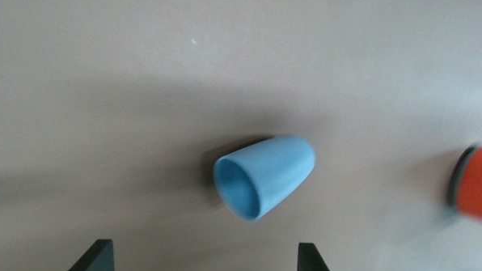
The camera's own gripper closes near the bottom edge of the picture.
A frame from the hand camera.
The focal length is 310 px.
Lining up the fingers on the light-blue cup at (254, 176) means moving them 38 mm right and 15 mm up.
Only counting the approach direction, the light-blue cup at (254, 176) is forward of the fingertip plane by 145 mm.
